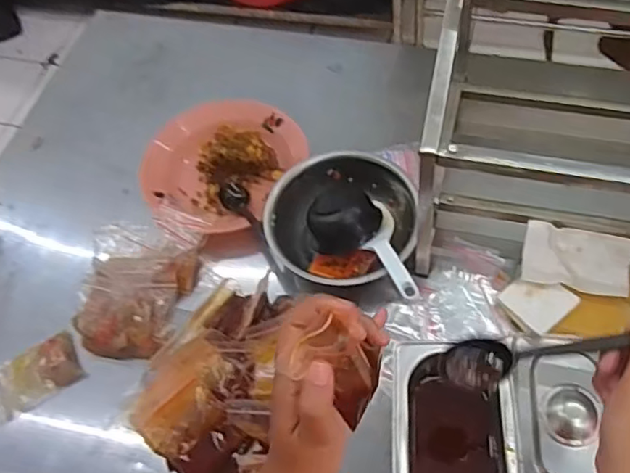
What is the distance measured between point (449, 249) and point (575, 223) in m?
0.152

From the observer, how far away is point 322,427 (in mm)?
336

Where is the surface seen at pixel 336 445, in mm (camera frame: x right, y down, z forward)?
(14, 130, 357)

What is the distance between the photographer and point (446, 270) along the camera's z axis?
26.81 inches

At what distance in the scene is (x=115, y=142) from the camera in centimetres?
85.3

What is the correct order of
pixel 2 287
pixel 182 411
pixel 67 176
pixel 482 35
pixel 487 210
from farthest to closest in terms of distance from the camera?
pixel 482 35, pixel 67 176, pixel 2 287, pixel 487 210, pixel 182 411

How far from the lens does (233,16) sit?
213.5cm

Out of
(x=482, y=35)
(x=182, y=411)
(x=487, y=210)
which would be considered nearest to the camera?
(x=182, y=411)

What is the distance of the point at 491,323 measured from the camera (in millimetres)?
640

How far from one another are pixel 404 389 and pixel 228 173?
1.278 ft

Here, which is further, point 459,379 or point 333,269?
point 333,269

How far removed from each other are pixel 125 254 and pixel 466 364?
44.6 cm

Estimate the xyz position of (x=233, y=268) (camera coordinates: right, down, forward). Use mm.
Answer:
(-104, 42, 779)

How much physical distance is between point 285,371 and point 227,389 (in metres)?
0.277

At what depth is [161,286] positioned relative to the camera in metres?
0.689

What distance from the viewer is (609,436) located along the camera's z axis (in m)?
0.361

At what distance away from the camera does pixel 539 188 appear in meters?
0.751

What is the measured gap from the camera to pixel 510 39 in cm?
209.9

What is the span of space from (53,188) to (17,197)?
0.147 ft

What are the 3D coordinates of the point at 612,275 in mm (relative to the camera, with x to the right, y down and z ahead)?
(345, 45, 629)

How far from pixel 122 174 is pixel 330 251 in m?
0.325

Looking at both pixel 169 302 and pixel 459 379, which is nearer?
pixel 459 379

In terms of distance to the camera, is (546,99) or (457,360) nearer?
(457,360)
